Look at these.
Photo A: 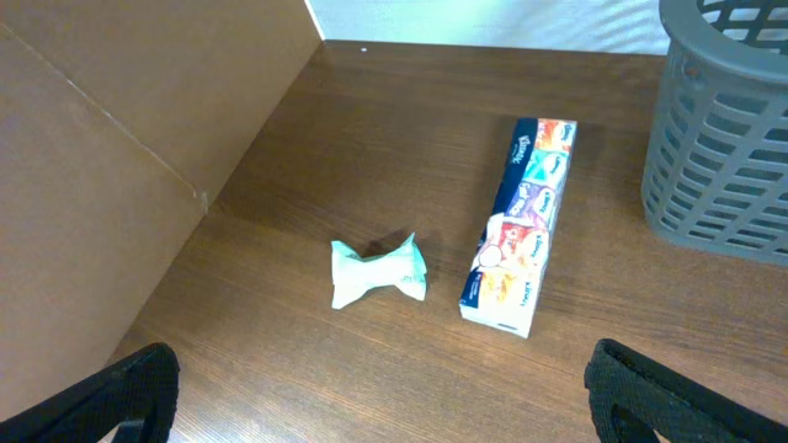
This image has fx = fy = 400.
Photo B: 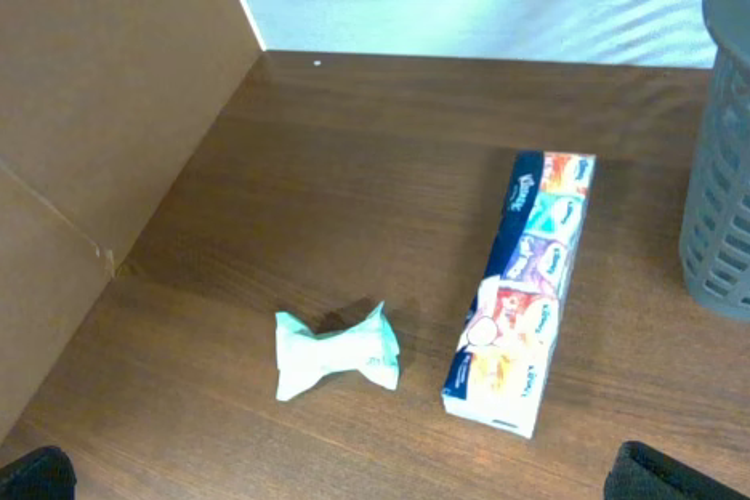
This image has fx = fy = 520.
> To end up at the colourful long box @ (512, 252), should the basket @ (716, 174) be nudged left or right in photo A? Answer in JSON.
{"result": "left"}
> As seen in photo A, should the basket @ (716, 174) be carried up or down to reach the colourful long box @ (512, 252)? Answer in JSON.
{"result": "down"}
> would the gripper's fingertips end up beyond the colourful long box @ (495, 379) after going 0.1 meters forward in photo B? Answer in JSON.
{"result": false}
